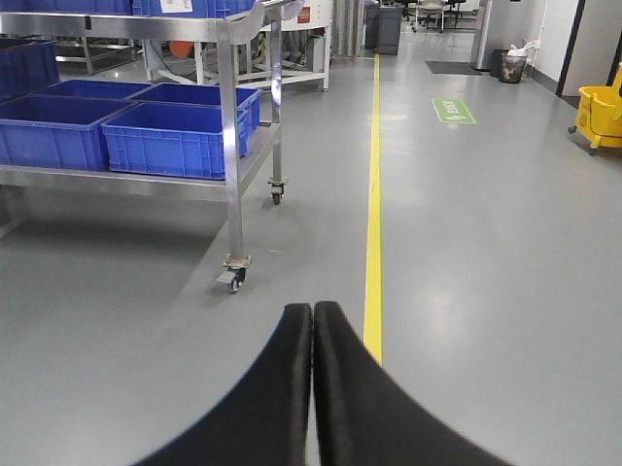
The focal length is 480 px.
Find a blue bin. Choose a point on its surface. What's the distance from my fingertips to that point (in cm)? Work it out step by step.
Where the fingertips would meet: pixel (311, 336), depth ≈ 12.0 cm
Blue bin: pixel (171, 140), depth ≈ 141.8 cm
Ahead = object depth - fingertip depth = 141.8 - 12.0 = 129.8 cm
Right of the fingertips ≈ -41.0 cm
Down from the fingertips ≈ -25.6 cm
Distance = √(ahead² + right² + down²) = √(129.8² + (-41.0)² + (-25.6)²) = 138.5 cm
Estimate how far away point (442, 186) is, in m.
2.477
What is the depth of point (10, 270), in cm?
165.0
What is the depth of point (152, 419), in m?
1.134
